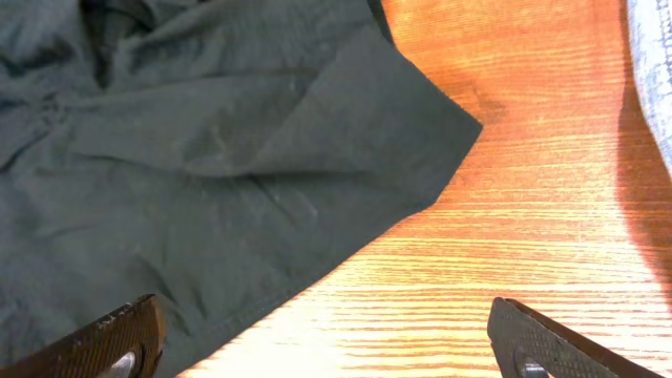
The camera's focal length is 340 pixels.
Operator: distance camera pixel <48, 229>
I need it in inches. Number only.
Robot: 12.7
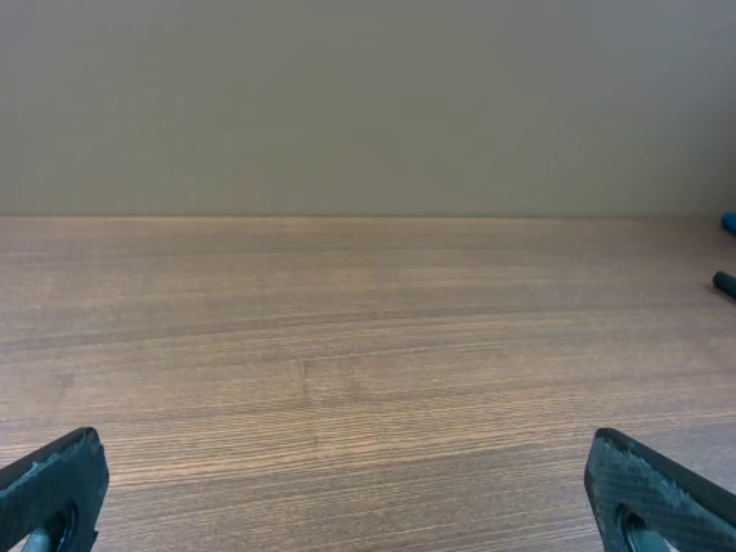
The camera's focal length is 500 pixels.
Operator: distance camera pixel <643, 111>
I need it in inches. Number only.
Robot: 26.1
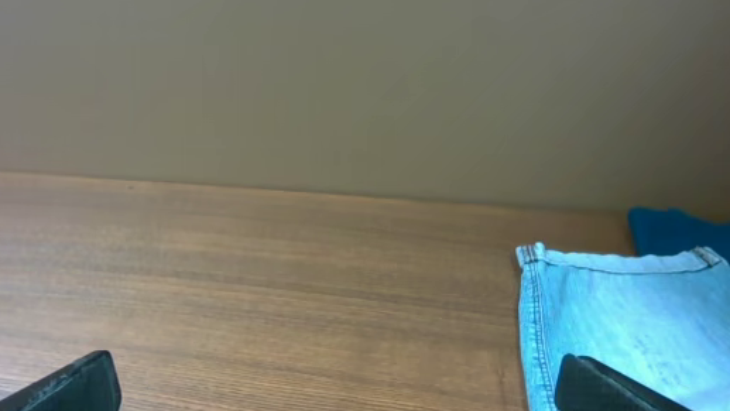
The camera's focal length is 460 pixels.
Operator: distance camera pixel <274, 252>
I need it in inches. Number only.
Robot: 19.5
